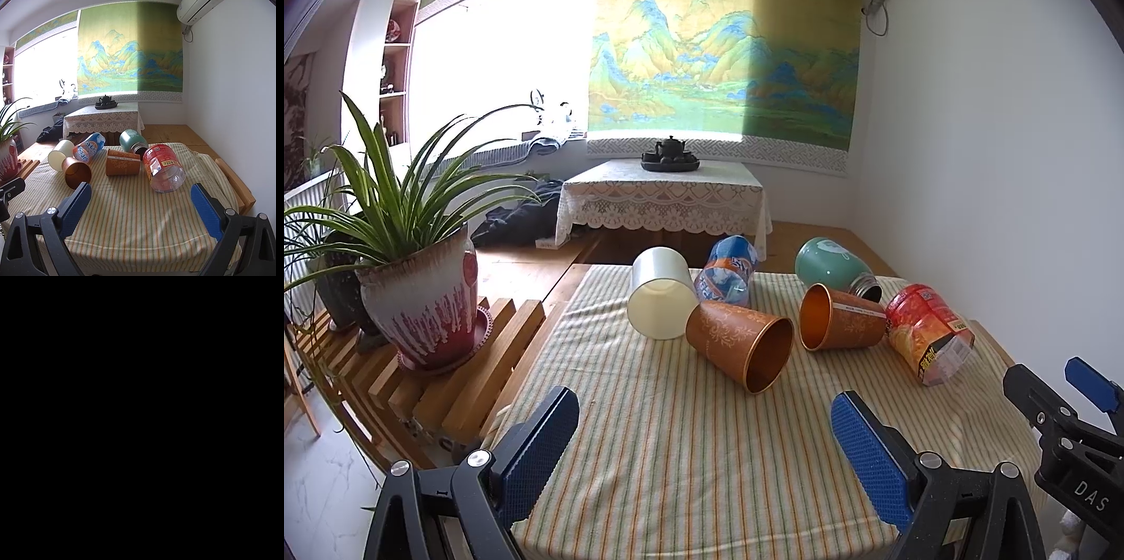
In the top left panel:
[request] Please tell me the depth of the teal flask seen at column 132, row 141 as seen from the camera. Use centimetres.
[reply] 39
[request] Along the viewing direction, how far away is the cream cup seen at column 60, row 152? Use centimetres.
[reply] 33
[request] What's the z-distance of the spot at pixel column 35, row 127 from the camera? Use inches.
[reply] 70
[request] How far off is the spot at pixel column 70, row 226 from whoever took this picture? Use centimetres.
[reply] 6
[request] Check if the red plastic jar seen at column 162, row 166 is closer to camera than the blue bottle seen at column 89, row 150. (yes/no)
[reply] yes
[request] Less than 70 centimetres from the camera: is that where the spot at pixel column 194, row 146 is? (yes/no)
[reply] no
